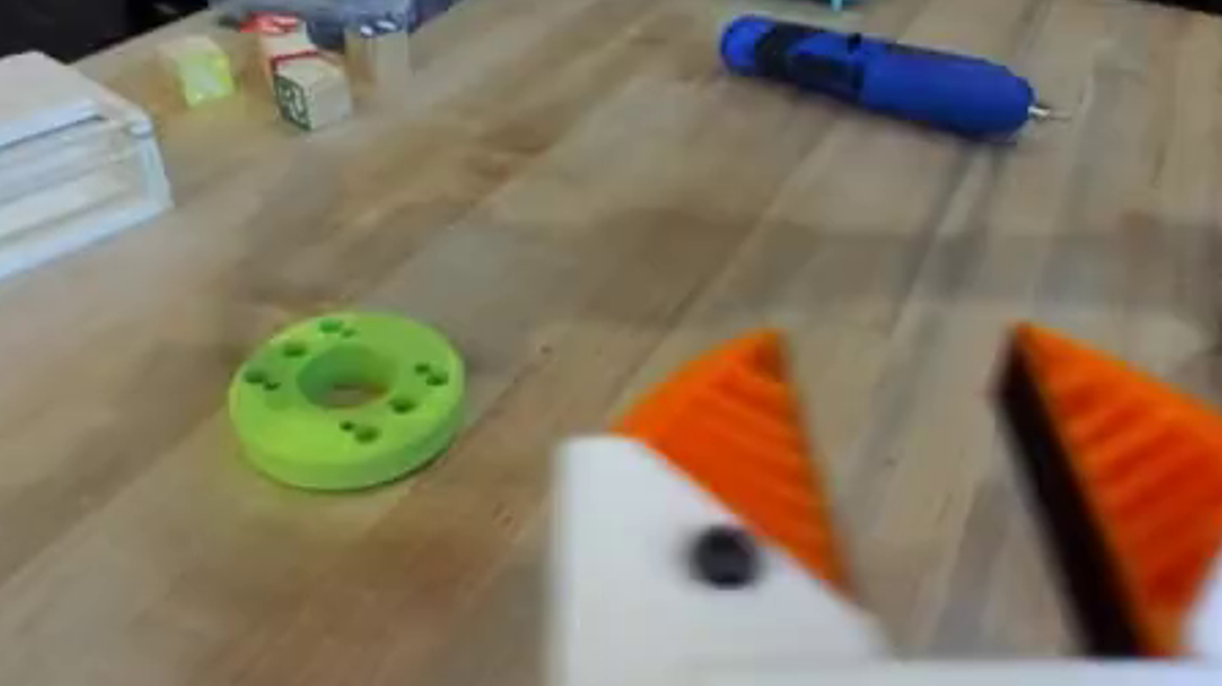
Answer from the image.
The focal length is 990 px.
<question>How wide do my fingers need to spread to hold the screwdriver? No need to be exact.</question>
<answer>~4 cm</answer>
<question>Along the viewing direction, how far away is the screwdriver? No need to be exact.</question>
<answer>~61 cm</answer>
<question>longest dimension the screwdriver
No need to be exact.</question>
<answer>~23 cm</answer>
